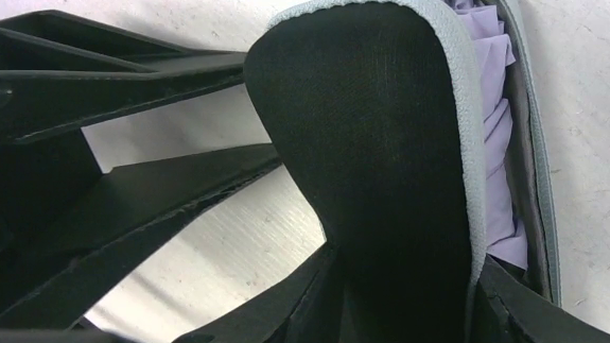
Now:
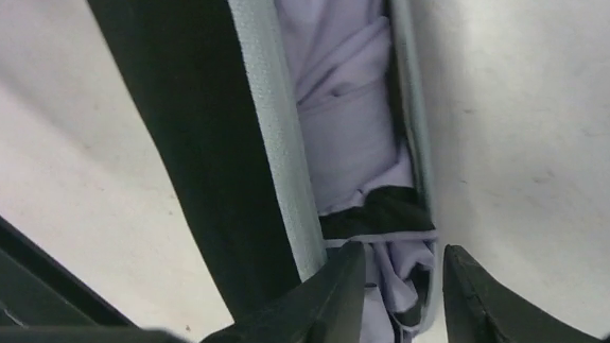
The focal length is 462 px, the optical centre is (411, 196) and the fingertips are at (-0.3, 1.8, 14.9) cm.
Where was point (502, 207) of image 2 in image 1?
[598, 265]
